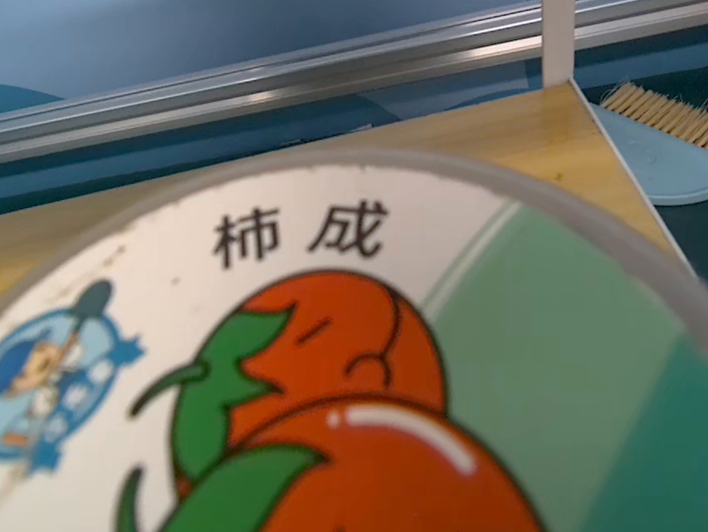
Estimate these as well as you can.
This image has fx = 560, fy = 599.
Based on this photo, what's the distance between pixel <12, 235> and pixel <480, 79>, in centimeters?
Approximately 35.5 cm
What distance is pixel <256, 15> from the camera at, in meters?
Approximately 0.430 m
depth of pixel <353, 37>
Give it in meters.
Approximately 0.437 m
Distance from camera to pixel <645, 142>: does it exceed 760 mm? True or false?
False
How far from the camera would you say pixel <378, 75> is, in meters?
Approximately 0.420 m
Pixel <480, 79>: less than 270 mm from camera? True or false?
False
